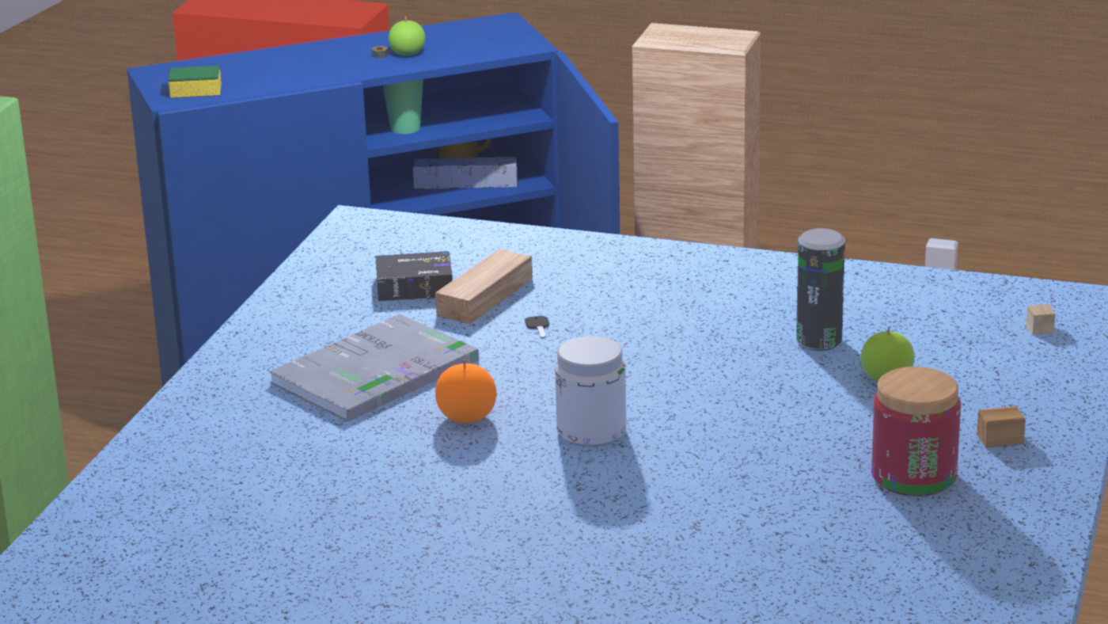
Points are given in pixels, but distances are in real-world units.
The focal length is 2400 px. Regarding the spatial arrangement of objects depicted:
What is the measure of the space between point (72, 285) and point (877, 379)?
9.150 ft

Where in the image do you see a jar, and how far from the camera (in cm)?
(590, 391), 253.3 cm

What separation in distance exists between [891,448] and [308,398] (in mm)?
663

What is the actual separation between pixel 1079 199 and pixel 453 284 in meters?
2.810

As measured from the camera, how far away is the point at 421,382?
2699 millimetres

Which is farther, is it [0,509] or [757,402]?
[0,509]

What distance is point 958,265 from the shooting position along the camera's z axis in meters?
5.060

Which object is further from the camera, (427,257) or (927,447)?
(427,257)

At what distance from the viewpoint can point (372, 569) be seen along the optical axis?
7.745ft

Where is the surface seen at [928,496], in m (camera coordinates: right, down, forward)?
(0.384, 0.189, 2.457)

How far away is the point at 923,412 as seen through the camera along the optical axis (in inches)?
94.98

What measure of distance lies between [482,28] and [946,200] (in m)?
1.393

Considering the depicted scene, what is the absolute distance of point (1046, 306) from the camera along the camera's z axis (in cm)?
278.7

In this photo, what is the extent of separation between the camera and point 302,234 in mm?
4287

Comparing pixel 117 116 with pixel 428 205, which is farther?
pixel 117 116

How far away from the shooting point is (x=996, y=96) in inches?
233.50

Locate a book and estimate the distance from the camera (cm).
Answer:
(373, 367), 271.8 cm

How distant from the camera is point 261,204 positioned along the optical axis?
4.236 m

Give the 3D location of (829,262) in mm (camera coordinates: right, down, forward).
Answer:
(310, -56, 2702)
